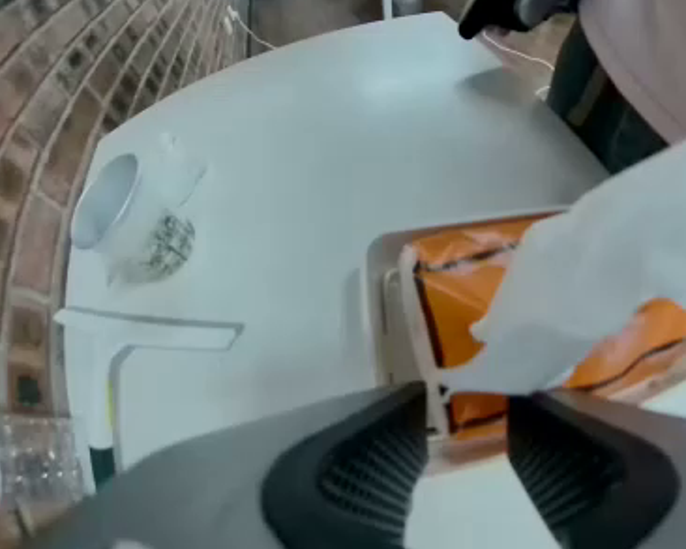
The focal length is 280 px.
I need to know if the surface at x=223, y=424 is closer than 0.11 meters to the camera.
No
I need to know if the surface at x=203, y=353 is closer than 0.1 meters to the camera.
No
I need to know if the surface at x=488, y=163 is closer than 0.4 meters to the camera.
Yes
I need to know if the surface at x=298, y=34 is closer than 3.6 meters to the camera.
Yes
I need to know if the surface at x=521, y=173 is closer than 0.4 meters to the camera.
Yes
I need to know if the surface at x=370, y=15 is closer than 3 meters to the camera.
Yes
